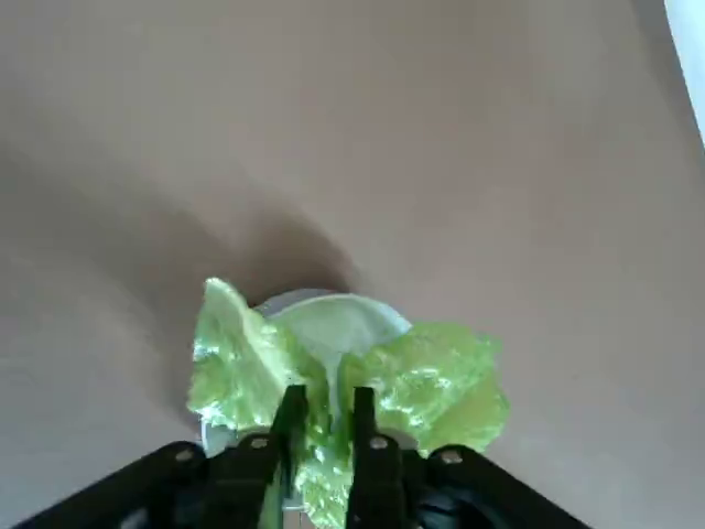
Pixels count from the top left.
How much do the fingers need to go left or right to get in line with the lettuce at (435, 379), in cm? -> Close to 3.8 cm to the right.
